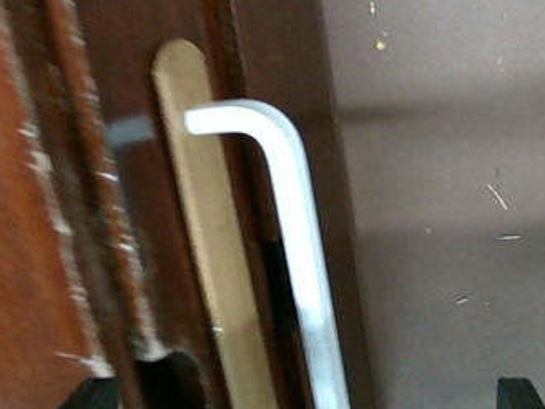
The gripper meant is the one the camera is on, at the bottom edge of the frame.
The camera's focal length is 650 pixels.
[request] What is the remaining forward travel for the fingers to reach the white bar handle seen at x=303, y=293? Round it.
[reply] 4 cm.
